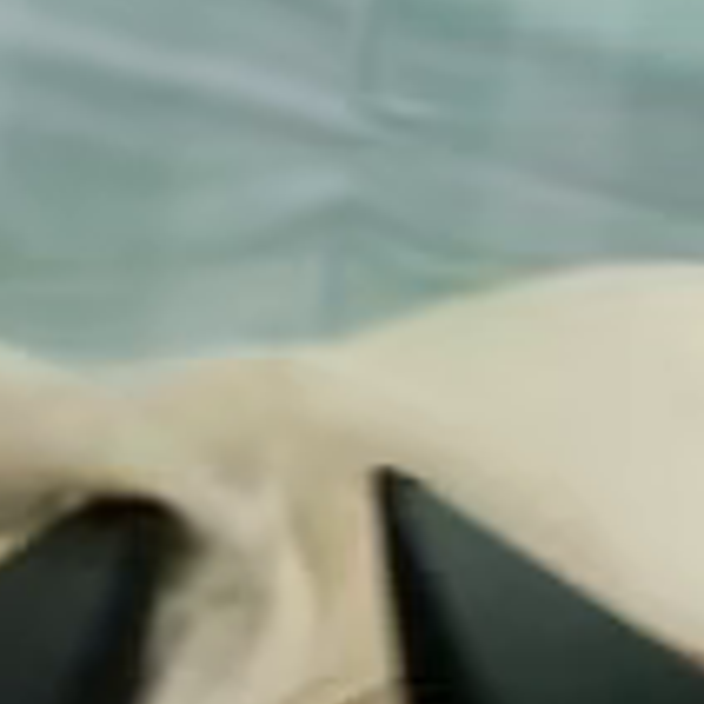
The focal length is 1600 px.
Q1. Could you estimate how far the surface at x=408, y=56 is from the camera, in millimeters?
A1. Roughly 348 millimeters.

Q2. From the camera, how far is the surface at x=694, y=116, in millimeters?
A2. Roughly 398 millimeters.

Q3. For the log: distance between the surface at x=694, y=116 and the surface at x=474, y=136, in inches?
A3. Roughly 2.8 inches.

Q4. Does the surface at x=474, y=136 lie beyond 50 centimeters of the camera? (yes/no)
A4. No.

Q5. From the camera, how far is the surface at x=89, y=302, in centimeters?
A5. Roughly 30.6 centimeters.

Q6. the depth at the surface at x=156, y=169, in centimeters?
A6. Roughly 31.2 centimeters.

